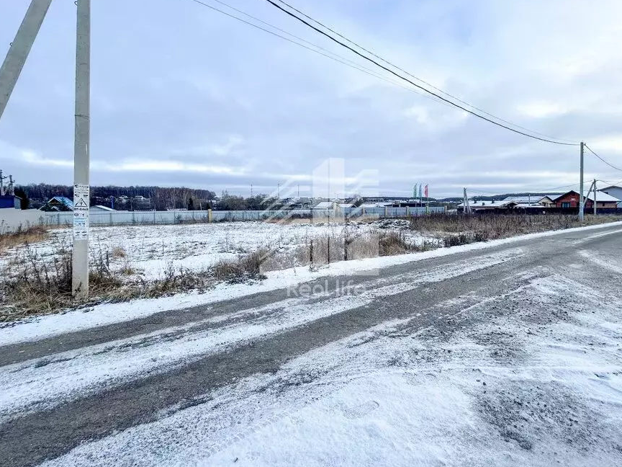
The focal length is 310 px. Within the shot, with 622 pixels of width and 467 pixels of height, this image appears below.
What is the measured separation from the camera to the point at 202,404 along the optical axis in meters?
2.53

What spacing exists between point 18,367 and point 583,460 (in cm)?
466

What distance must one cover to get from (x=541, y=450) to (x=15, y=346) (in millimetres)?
5027

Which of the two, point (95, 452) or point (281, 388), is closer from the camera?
point (95, 452)

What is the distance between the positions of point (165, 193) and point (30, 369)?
85.5m

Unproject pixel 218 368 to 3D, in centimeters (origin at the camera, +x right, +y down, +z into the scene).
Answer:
(-87, 128, 308)

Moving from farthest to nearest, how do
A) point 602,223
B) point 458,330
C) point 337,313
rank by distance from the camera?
1. point 602,223
2. point 337,313
3. point 458,330

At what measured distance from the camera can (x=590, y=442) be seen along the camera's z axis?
2.06 metres

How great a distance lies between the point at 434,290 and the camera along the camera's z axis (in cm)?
572

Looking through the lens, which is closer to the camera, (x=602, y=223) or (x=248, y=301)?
(x=248, y=301)

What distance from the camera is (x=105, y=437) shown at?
2223 mm

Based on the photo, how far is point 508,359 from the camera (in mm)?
3117

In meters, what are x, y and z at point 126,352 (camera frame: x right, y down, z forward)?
(-1.94, 1.25, 3.46)

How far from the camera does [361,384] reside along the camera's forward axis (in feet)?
8.97

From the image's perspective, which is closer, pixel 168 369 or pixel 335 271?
pixel 168 369

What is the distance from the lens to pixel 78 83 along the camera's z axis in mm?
5191

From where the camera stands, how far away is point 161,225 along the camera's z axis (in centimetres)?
3053

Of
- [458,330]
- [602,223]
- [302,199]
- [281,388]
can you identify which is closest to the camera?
[281,388]

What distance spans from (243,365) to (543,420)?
2491 mm

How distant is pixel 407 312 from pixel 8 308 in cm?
576

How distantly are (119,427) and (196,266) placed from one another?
604cm

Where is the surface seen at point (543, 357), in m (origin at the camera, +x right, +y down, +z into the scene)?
(2.37, 1.26, 3.16)

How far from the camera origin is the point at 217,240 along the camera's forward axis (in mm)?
16360
